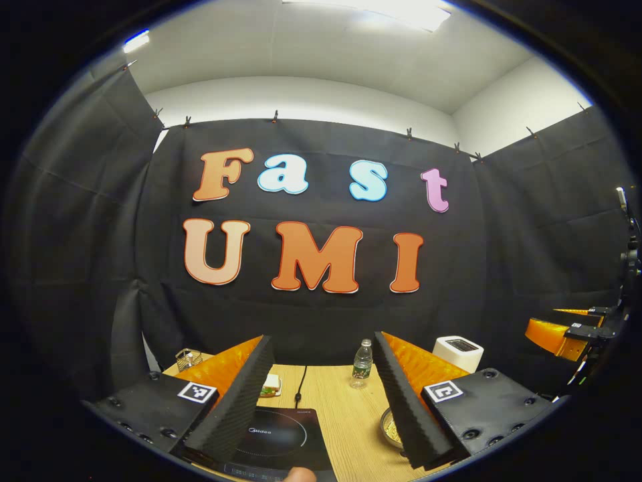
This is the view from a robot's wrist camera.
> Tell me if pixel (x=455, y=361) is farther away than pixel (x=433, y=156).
No.
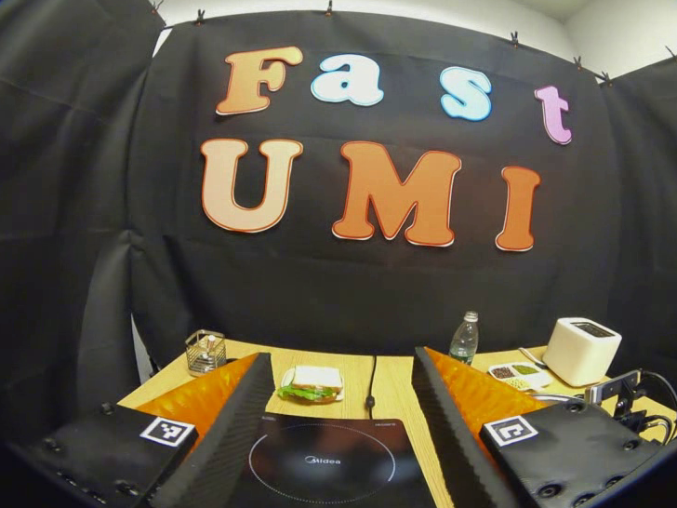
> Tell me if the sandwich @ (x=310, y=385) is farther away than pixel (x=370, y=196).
No.
